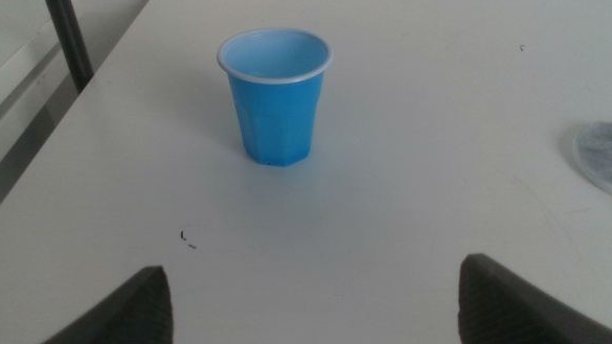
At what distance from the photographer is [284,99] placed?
11.76 inches

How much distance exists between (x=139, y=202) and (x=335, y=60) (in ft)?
0.805

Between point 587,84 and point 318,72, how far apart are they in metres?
0.284

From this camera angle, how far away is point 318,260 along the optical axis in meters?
0.280

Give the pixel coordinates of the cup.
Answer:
(273, 95)

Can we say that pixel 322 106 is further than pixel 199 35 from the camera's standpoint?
No

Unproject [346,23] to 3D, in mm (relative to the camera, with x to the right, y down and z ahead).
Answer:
(46, -167, 534)

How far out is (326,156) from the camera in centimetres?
35.6

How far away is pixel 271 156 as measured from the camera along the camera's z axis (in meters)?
0.342

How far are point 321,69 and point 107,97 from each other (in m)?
0.216

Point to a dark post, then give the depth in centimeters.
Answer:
(68, 32), 40.6 centimeters

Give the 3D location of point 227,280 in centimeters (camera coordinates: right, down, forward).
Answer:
(-4.5, 6.2, 26.9)

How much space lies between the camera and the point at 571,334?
0.079 metres

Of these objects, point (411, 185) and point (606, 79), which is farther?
point (606, 79)

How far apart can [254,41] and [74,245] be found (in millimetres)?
177

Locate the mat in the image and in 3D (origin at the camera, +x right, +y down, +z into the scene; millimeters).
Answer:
[608, 157], at (218, -11, 345)

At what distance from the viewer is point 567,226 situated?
0.303m

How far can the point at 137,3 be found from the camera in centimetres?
62.0

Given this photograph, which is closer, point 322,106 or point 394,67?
point 322,106

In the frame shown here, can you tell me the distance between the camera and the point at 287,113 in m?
0.310
